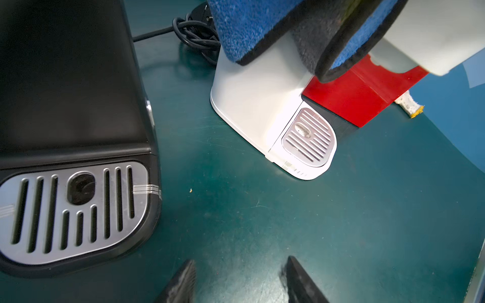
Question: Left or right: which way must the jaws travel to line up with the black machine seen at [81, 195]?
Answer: left

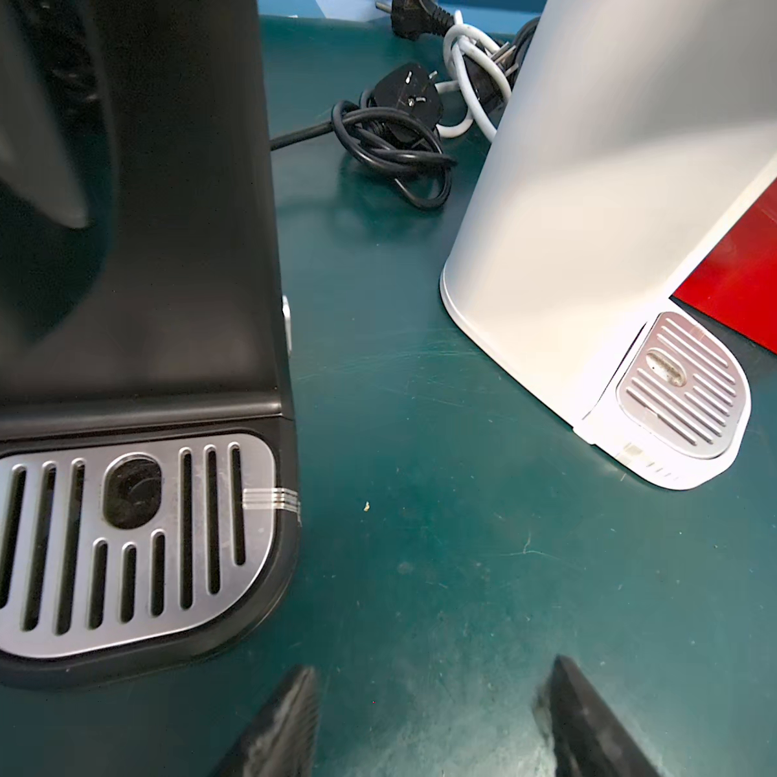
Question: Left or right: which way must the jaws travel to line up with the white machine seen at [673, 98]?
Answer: right

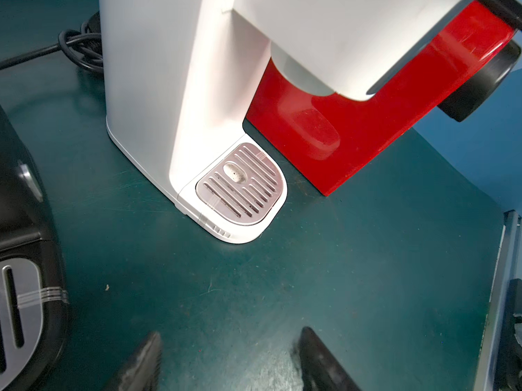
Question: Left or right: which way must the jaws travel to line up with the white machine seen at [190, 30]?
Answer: left

